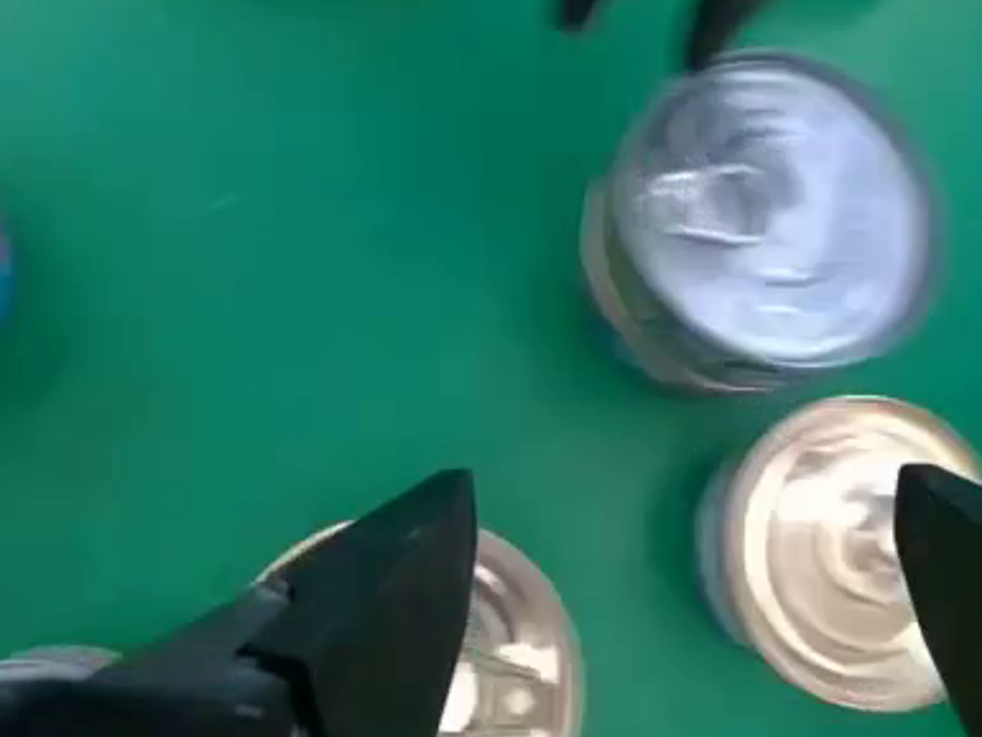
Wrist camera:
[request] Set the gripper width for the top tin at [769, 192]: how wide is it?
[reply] The top tin at [769, 192]: about 0.081m.
